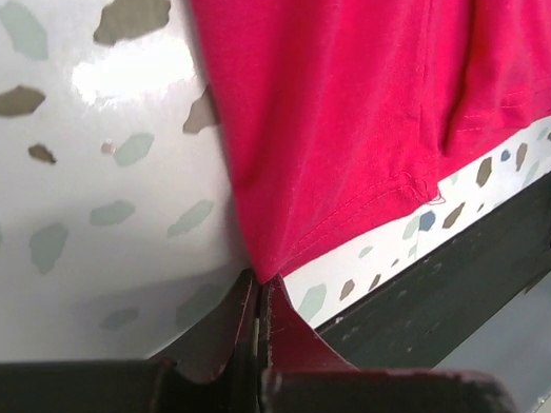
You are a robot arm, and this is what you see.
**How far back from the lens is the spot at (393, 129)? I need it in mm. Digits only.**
160

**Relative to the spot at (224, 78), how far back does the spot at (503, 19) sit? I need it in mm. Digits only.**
49

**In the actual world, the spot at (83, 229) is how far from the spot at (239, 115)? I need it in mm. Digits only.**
52

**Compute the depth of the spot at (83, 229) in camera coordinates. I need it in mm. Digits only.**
107

